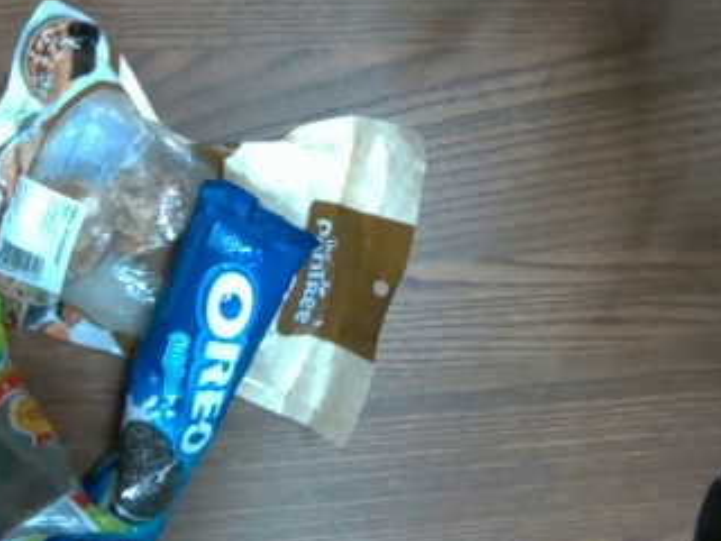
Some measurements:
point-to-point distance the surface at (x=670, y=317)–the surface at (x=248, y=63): 11.1 inches
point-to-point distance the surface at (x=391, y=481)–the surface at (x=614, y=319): 6.2 inches
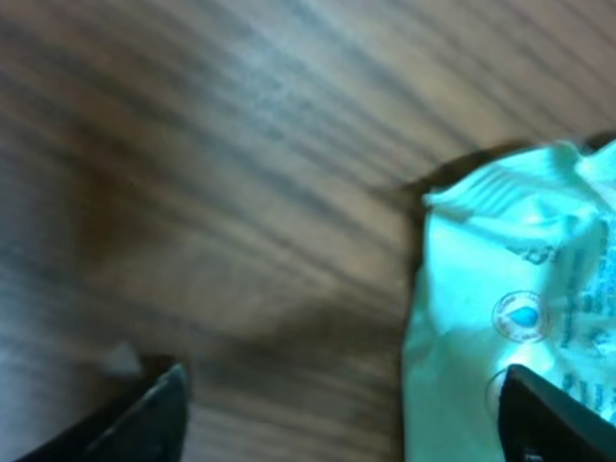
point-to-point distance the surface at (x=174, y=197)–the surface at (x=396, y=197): 1.9 inches
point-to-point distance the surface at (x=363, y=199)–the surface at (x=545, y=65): 2.3 inches
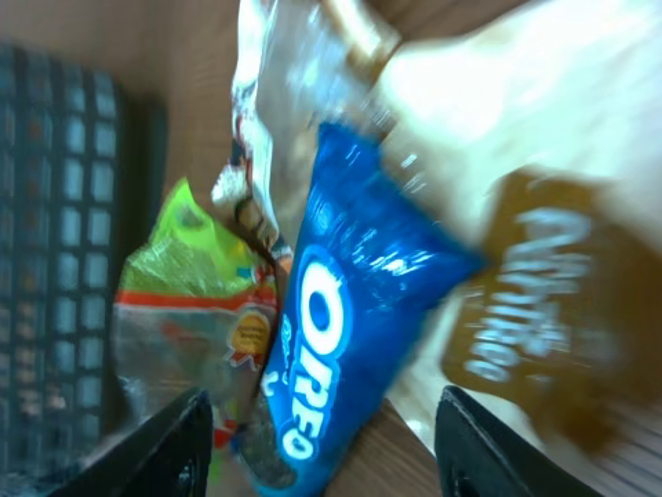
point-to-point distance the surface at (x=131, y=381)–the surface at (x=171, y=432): 6.8 inches
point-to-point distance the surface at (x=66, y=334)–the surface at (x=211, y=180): 7.3 inches
